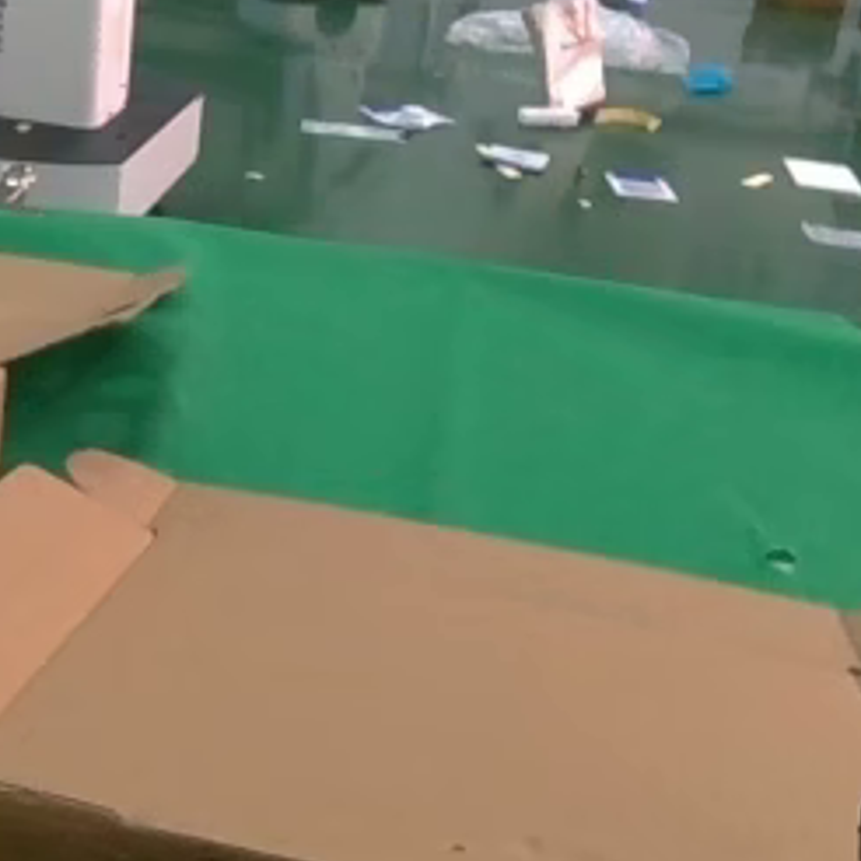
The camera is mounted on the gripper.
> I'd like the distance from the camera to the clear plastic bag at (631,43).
503.9 cm, roughly.
